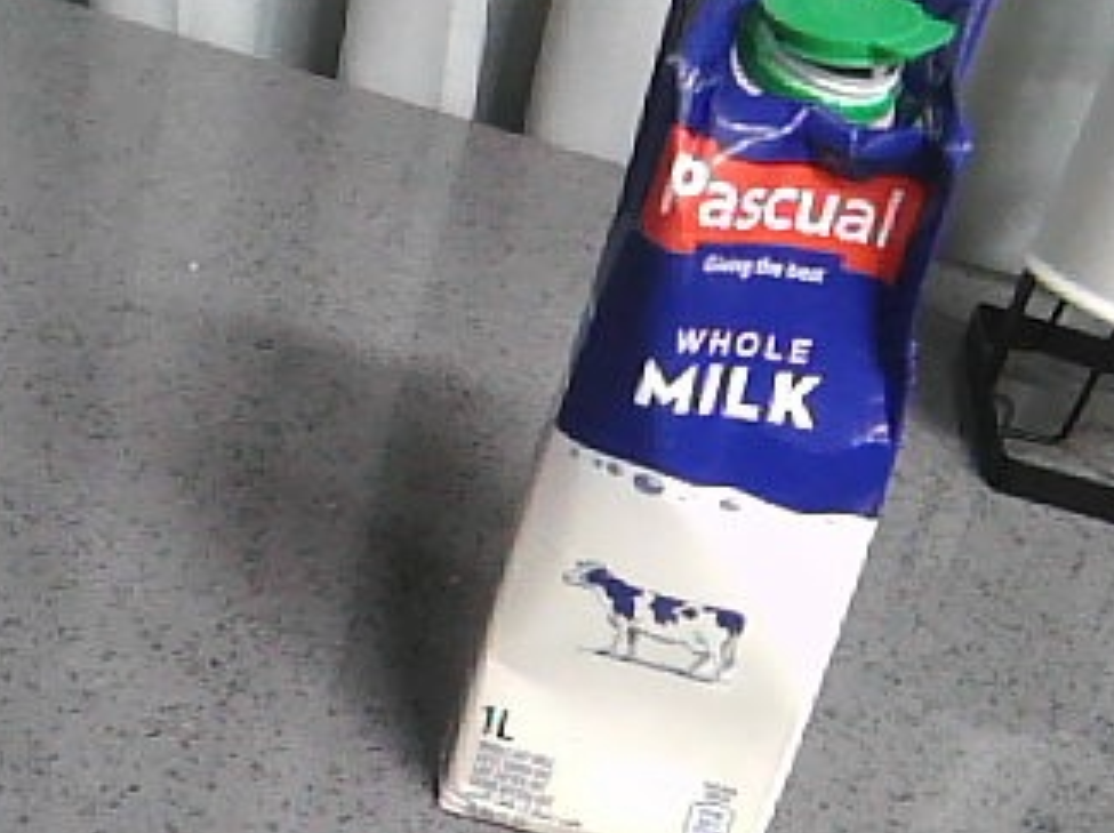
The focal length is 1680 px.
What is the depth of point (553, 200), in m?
0.668
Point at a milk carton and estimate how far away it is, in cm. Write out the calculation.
Pixel: (714, 461)
Endpoints: (581, 339), (899, 434)
Apparent span = sqrt((899 - 581)^2 + (434 - 339)^2) = 332 px
Real span ≈ 6.3 cm
Depth = focal length * real span / apparent span = 1680 * 6.3 / 332 = 31.9 cm
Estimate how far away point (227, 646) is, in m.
0.406
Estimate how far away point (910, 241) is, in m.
0.306
